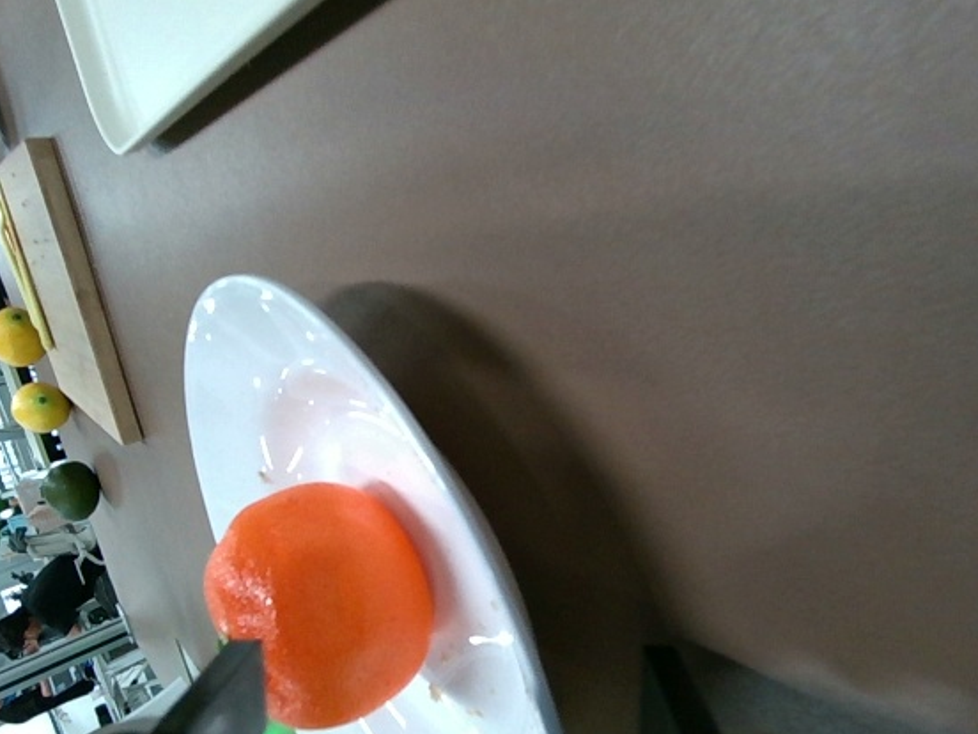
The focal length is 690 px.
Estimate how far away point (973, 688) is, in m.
0.095
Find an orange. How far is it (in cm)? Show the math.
Position in the image: (314, 571)
Edges: (261, 500), (386, 700)
Span in pixels = sqrt((386 - 261)^2 + (700 - 500)^2) = 236 px
Actual span: about 6.8 cm
Depth = focal length * actual span / span in pixels = 690 * 6.8 / 236 = 19.9 cm
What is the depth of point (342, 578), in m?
0.185
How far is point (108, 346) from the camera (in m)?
0.536
